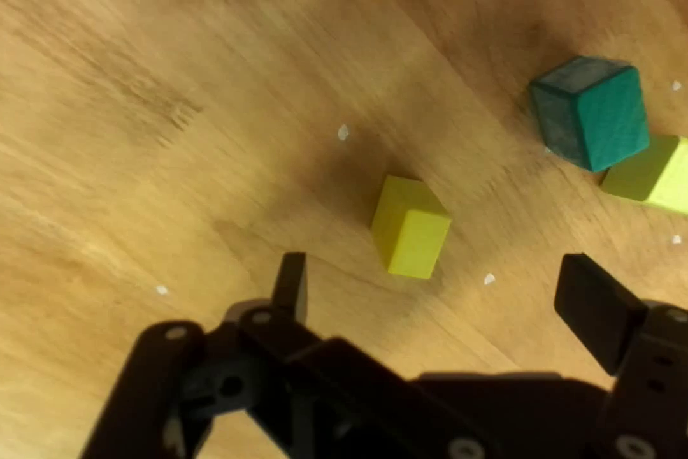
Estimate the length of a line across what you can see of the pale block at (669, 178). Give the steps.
True size: about 2.9 cm
Edges: (661, 208), (681, 136)
Size in pixels = sqrt((681 - 661)^2 + (208 - 136)^2) = 75 px
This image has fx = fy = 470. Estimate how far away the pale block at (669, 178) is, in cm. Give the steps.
Depth = focal length * true size / size in pixels = 470 * 2.9 / 75 = 18.2 cm
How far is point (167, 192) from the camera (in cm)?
19.2
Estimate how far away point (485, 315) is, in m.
0.245
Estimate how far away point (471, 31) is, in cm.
18.1
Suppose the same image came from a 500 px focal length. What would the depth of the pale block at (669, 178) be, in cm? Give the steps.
Depth = focal length * true size / size in pixels = 500 * 2.9 / 75 = 19.3 cm
